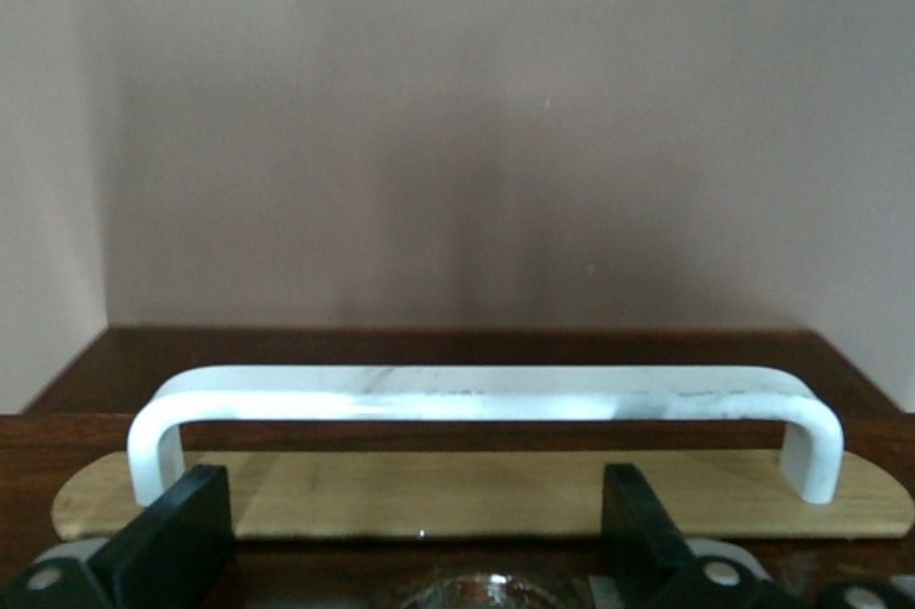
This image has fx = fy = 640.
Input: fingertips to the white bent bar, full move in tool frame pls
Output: Estimate: 0.042 metres to the left, 0.033 metres up and 0.017 metres back.
